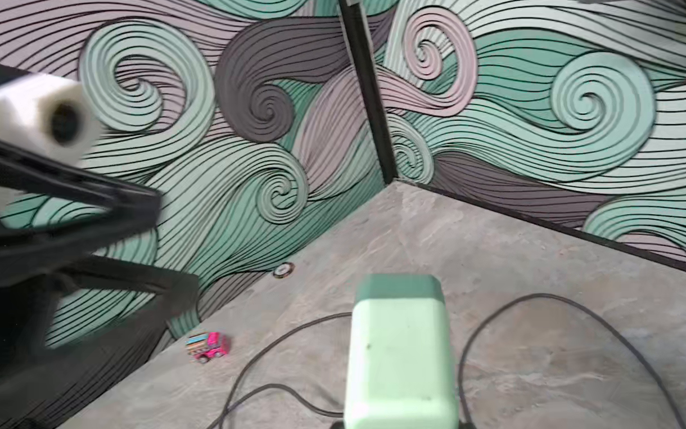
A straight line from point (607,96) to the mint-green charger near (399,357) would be 53.8 cm long.
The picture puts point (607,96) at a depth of 46.3 cm.
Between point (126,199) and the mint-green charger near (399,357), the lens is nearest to the mint-green charger near (399,357).
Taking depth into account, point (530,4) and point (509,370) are 44.2 cm apart.
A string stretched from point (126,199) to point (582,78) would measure 54.7 cm.
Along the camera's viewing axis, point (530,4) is 48.7 cm out.
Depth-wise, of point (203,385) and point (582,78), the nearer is point (582,78).
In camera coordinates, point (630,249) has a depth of 52.4 cm.
